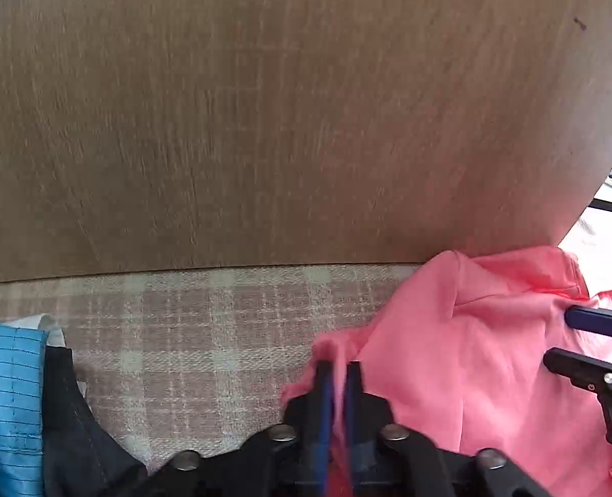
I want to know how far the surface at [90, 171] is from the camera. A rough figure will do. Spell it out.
Ten centimetres.

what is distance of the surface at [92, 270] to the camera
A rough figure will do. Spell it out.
Fourteen centimetres.

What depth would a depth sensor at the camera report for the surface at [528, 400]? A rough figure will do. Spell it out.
Twelve centimetres.

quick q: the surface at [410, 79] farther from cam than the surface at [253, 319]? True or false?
False.

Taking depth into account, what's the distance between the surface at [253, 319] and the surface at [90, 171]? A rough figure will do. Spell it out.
Ten centimetres.

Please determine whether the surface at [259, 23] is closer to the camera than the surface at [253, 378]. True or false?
True.

